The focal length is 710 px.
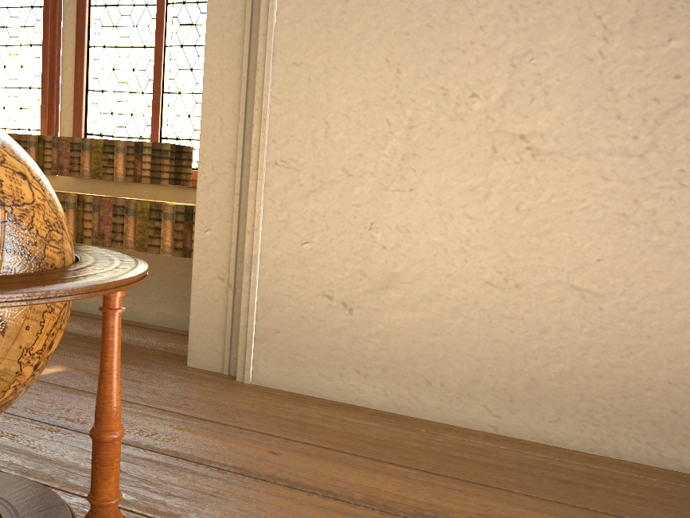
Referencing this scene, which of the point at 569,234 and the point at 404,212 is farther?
the point at 404,212

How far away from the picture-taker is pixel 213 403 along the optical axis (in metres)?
3.85

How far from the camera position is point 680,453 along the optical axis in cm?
342

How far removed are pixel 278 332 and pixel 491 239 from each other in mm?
1375

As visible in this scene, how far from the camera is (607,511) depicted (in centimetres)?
289

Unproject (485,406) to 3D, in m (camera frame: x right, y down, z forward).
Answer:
(0.75, 0.79, 3.76)

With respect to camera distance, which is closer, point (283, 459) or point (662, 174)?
point (283, 459)

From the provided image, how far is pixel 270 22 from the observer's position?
4082 mm

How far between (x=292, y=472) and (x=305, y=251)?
1.46m

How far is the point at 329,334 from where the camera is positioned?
4077 mm

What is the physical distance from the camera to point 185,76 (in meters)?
5.47

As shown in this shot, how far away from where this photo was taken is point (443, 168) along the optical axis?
3.78m

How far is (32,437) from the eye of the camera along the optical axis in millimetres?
3134

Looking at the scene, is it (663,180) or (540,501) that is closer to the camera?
(540,501)

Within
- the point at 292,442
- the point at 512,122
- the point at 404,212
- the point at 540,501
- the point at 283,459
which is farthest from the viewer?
the point at 404,212

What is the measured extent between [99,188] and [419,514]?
4.23m

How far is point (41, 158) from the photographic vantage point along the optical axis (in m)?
5.24

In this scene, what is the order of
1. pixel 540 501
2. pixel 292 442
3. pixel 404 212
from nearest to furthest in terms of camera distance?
pixel 540 501
pixel 292 442
pixel 404 212

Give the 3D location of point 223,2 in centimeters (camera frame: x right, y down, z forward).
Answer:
(-74, -154, 431)

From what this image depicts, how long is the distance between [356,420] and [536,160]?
164 centimetres

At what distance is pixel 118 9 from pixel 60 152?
1.33 metres

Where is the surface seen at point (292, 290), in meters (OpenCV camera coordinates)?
(-0.31, 0.19, 4.15)

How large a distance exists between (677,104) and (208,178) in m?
2.64
